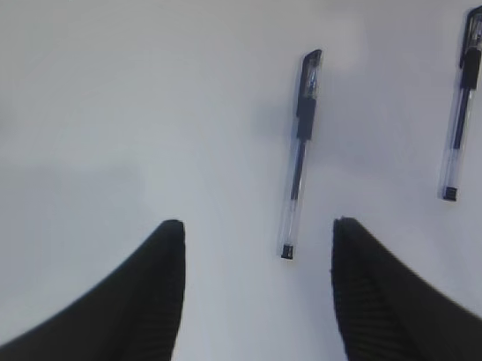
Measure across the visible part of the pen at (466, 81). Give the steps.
Real size ≈ 14.8 cm
Edge pixels: (448, 200), (478, 7)
Apparent size = √((478 - 448)² + (200 - 7)²) = 195 px
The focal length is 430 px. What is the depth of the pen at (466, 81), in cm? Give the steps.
Distance from the camera = focal length × real size / apparent size = 430 × 14.8 / 195 = 32.6 cm
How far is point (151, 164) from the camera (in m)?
0.31
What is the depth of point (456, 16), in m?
0.34
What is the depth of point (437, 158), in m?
0.31
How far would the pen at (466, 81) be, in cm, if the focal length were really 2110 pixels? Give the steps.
Distance from the camera = focal length × real size / apparent size = 2110 × 14.8 / 195 = 160.1 cm
